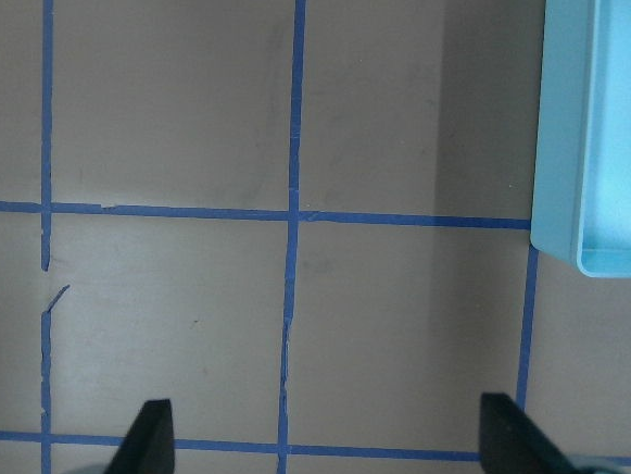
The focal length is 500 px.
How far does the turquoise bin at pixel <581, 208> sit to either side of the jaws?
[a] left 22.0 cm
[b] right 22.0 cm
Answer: b
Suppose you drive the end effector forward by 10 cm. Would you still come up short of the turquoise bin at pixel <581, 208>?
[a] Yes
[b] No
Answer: a
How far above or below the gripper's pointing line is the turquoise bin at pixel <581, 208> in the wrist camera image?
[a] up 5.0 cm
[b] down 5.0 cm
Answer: a
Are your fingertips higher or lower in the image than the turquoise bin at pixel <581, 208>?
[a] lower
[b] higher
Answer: a
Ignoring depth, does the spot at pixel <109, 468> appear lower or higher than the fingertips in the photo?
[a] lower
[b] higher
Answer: a
